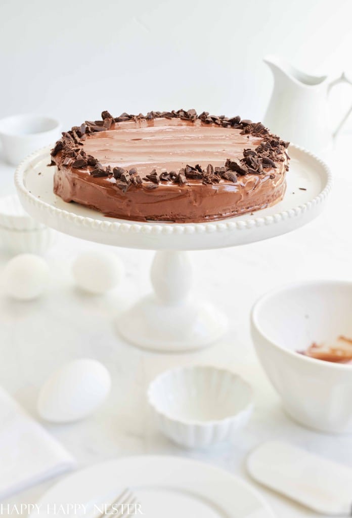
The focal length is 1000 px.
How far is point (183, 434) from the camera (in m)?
0.693
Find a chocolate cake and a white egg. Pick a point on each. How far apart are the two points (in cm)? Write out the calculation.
Chocolate cake: at (171, 166), depth ≈ 75.6 cm
White egg: at (74, 391), depth ≈ 72.3 cm
Difference across the image ≈ 18.1 cm
Depth difference = 75.6 - 72.3 = 3.3 cm
Total distance = sqrt(difference across the image^2 + depth difference^2) = sqrt(18.1^2 + 3.3^2) = 18.4 cm
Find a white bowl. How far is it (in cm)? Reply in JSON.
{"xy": [200, 405], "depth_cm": 74.1}
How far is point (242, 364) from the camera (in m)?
0.801
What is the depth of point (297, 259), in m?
0.983
